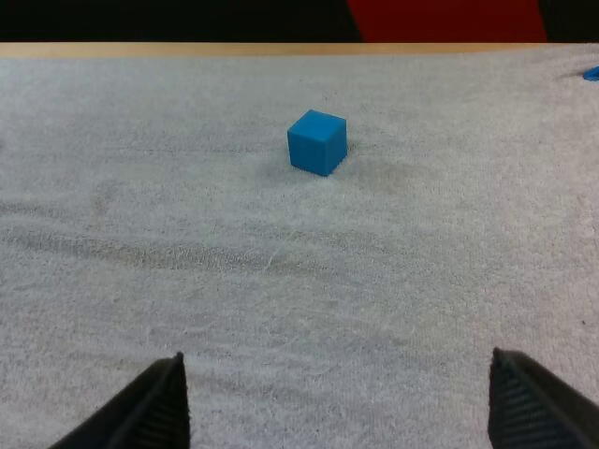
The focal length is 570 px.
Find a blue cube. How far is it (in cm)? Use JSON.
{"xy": [316, 137], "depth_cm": 50.0}
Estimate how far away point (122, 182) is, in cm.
54.7
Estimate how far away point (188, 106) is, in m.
0.638
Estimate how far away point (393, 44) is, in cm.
69.8
